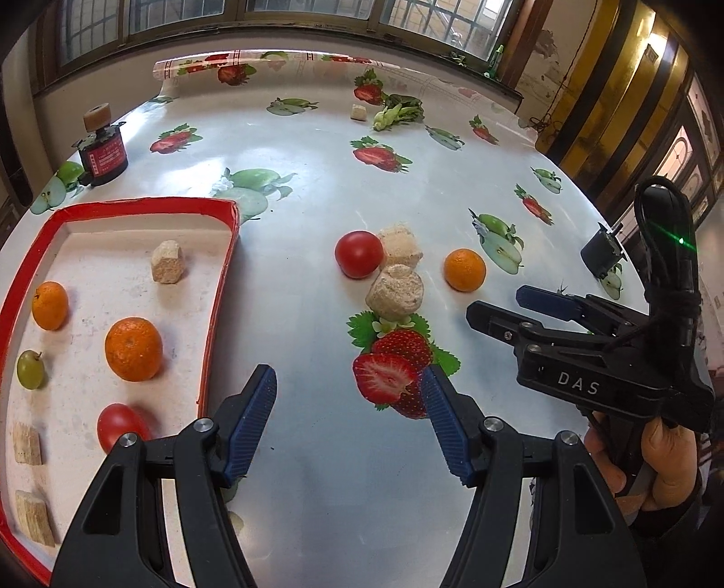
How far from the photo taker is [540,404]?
0.567 ft

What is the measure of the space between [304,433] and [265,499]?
44mm

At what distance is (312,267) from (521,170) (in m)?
0.498

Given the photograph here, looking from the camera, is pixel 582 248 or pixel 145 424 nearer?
pixel 145 424

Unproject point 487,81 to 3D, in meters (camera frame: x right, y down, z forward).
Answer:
(0.645, -0.994, 0.877)

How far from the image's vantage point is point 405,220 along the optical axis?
0.249 metres

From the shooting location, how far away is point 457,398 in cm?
8.9

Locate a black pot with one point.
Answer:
(602,253)

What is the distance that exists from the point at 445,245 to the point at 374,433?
17.5 cm

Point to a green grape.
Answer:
(30, 370)

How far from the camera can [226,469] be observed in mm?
61

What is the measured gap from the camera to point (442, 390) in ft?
0.312

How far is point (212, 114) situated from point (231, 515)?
474 mm

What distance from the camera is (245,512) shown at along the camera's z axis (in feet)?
0.346

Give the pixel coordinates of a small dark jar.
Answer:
(103,154)

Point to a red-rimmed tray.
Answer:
(217, 290)

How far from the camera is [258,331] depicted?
0.539ft

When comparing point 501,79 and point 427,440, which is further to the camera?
point 501,79

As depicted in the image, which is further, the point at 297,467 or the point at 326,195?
the point at 326,195

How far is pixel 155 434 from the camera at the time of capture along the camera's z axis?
113 millimetres

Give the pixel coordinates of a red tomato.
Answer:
(119,425)

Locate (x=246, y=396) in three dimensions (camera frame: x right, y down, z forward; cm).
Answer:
(-3.6, 3.5, 9.0)
